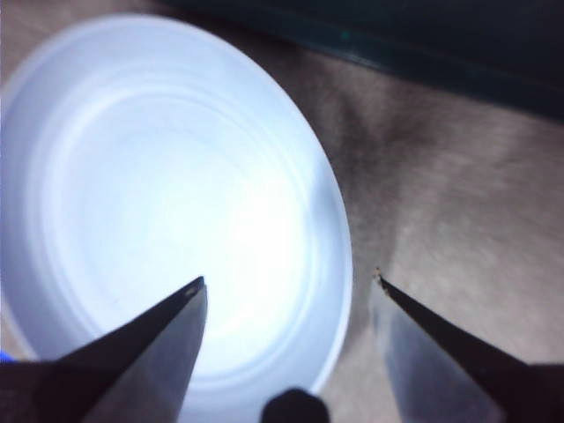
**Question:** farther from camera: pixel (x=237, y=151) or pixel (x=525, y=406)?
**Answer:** pixel (x=237, y=151)

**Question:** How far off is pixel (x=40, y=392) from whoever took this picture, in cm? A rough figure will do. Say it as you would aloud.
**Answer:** five centimetres

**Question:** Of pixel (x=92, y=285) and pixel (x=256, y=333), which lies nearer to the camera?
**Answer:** pixel (x=256, y=333)

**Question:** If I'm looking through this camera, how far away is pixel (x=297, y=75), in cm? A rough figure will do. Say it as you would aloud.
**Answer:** seventeen centimetres

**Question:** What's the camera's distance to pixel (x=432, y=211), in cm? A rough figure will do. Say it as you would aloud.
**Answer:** sixteen centimetres

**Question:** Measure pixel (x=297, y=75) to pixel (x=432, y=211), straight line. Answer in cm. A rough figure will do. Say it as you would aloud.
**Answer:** eight centimetres

